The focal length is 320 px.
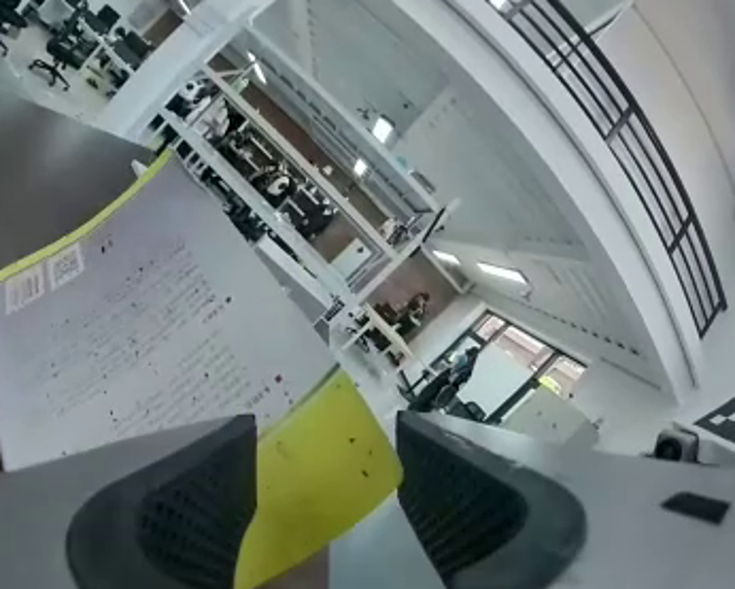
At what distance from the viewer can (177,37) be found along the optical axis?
1.565 m

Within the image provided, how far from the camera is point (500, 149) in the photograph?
2787 millimetres

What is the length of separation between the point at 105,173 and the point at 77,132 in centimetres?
13.8

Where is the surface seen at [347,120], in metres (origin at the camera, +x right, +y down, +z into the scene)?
(-0.116, -1.161, 1.954)

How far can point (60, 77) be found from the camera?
2632mm

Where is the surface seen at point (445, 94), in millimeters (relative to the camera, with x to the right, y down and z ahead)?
(748, -1799, 2599)

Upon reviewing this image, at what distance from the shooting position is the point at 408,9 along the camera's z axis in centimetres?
173.0

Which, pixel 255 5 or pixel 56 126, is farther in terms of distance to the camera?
pixel 255 5

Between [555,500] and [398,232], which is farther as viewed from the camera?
[398,232]

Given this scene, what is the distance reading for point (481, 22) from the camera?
1722 mm

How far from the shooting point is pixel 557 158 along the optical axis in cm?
206.7

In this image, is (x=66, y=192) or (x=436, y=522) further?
(x=66, y=192)

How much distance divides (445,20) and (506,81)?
0.611 meters

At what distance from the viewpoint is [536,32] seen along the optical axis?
1.989 meters

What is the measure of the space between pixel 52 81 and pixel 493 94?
522.2 cm

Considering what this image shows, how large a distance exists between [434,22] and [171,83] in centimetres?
189.3

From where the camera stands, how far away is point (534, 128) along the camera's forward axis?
2.005 m
